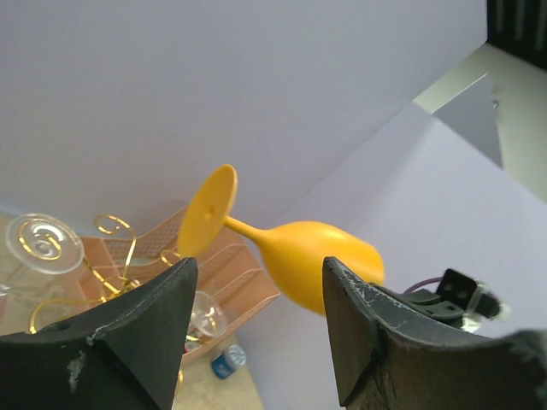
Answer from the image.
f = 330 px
Q: How far off is the spot at <232, 161> from whoever took this picture? (Unit: cm) Roughly is fine.
A: About 93cm.
Q: How distant is the spot at <15, 83> from the spot at <512, 14>? (Unit: cm) Roughly is fine.
A: About 268cm.
Q: the camera and the spot at <192, 93> more than 100cm apart? Yes or no?
A: No.
Q: Judging by depth only, is the spot at <215, 89> nearer to the viewer than the spot at <351, 88>? Yes or no?
A: Yes.
Q: Would you say the spot at <310, 188> or the spot at <15, 83> is farther from the camera?
A: The spot at <310, 188>.
